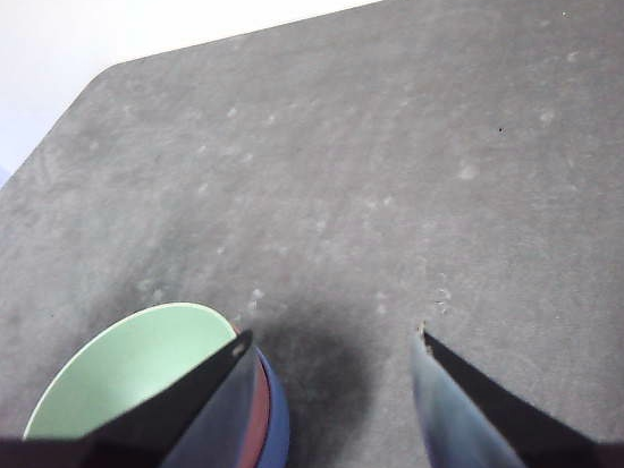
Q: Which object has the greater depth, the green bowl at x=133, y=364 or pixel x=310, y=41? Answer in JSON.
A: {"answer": "pixel x=310, y=41"}
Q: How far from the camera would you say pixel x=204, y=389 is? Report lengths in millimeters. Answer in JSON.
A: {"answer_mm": 95}
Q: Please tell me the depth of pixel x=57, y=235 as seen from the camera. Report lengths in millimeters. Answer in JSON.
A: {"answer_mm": 690}
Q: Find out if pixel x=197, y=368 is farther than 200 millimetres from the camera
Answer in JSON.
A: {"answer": false}
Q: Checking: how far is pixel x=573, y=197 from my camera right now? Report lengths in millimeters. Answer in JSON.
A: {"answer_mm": 393}
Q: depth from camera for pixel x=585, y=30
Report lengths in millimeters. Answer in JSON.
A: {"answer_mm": 503}
